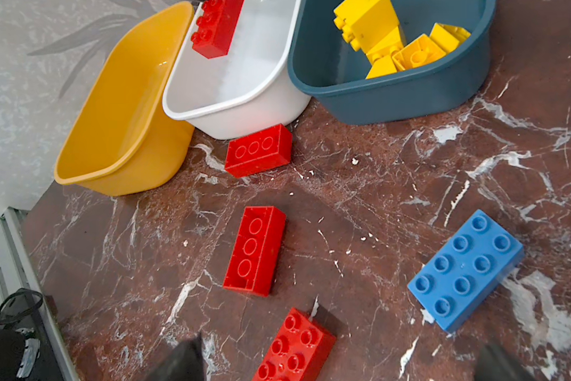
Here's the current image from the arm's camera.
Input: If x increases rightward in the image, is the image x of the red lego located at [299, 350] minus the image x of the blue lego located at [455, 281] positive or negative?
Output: negative
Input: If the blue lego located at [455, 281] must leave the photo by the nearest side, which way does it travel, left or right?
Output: right
